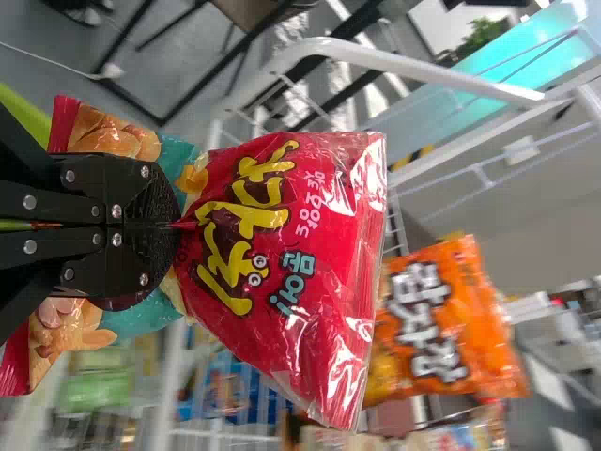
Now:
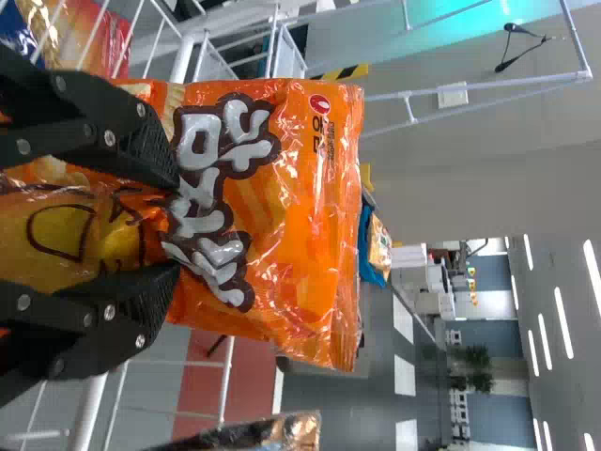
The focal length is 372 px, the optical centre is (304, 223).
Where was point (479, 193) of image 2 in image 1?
[581, 231]
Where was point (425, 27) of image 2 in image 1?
[475, 102]
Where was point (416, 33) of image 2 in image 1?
[467, 109]
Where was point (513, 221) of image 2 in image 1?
out of view
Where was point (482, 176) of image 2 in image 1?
[577, 216]
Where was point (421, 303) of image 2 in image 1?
[564, 359]
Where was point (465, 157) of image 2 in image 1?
[552, 204]
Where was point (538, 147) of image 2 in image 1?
out of view
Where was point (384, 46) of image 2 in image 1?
[442, 127]
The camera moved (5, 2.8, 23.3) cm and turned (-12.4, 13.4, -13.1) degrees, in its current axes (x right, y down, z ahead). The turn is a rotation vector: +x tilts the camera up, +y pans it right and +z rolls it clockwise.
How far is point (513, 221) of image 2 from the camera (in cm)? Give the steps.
Same point in image 1: out of view, so can't triangulate
Depth ≈ 181.4 cm
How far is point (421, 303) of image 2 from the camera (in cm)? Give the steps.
Same point in image 1: (564, 359)
Lens distortion: small
With the camera's turn undone = (564, 359) rotated by (12.4, -13.4, 13.1) degrees = (419, 300)
Shift in y = 300 - 303 = -3 px, too small to triangulate
Depth ≈ 694.9 cm
